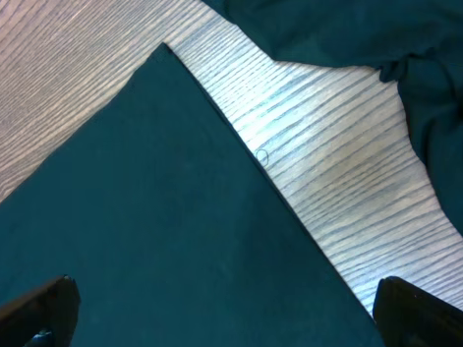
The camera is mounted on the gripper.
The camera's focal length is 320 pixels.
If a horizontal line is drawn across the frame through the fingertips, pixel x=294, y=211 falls above it.
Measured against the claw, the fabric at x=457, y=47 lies right.
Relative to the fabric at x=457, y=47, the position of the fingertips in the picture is lower.
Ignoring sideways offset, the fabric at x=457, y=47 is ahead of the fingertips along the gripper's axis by 0.165 metres.
